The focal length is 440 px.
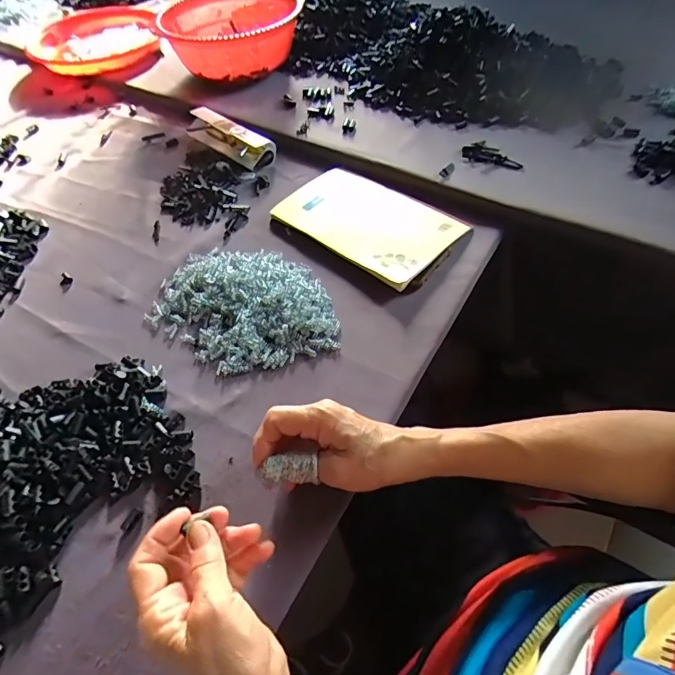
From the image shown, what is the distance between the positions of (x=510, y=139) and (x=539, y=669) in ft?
1.94

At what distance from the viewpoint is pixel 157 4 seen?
1025 mm

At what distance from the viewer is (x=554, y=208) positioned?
20.53 inches

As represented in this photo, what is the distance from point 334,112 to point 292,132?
0.08 m

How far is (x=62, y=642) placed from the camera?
1.015 ft

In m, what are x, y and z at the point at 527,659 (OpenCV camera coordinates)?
(0.117, 0.199, 0.274)

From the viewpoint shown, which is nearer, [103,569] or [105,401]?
[103,569]

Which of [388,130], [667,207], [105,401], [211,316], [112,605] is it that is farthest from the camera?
[388,130]

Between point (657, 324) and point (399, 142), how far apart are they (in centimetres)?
41.7

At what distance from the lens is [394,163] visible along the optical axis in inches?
23.71

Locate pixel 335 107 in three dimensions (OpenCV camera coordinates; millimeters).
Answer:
(-3, -359, 695)

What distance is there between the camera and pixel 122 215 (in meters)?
0.59

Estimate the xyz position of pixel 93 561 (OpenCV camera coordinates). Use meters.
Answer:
(-0.185, 0.170, 0.337)

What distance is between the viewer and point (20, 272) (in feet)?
1.75

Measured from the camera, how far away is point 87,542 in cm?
34.6

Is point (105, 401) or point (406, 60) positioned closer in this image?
point (105, 401)

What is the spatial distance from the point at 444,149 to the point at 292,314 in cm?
35.9

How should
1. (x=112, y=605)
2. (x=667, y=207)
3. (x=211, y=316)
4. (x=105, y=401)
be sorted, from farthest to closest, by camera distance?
(x=667, y=207)
(x=211, y=316)
(x=105, y=401)
(x=112, y=605)

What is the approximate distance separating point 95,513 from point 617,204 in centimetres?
63.3

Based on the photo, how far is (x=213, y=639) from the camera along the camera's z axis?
0.764 ft

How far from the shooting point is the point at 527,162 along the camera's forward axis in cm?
58.0

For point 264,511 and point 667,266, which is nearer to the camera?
point 264,511

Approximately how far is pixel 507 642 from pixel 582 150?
597 mm
